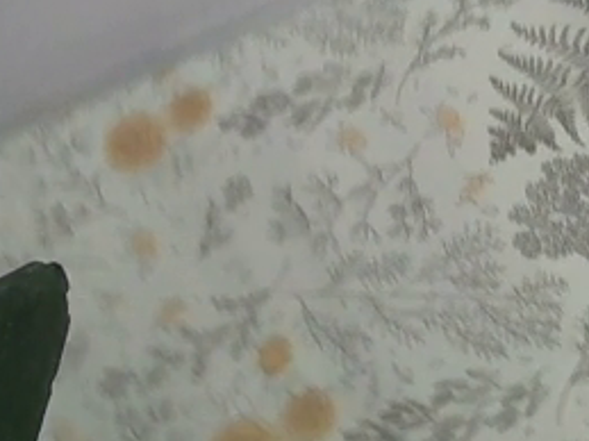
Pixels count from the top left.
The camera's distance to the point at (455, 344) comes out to 0.474 meters.
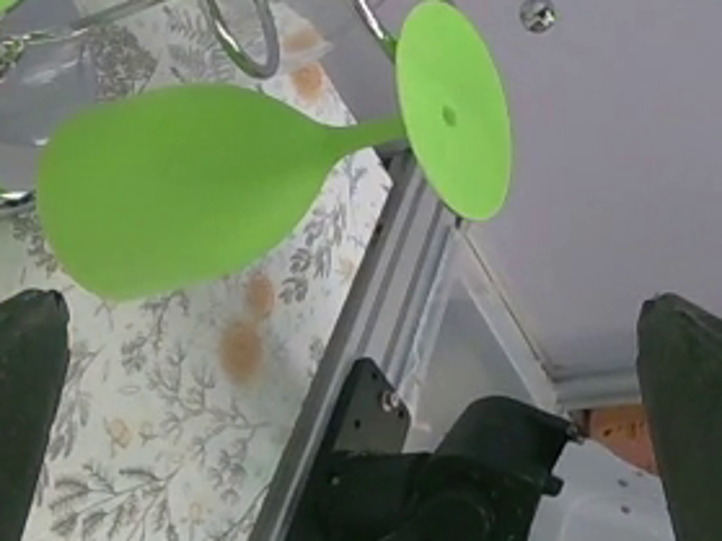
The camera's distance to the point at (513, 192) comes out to 0.848 meters.
